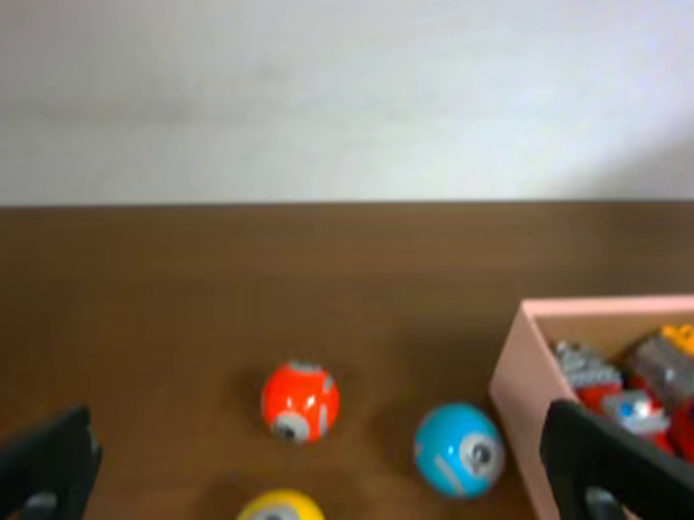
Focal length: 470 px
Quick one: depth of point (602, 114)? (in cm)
59.9 centimetres
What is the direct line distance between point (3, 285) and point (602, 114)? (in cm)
73.1 centimetres
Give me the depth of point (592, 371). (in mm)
345 millimetres
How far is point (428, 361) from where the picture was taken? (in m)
0.429 metres
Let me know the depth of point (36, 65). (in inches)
20.2 inches
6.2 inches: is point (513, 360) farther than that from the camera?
yes
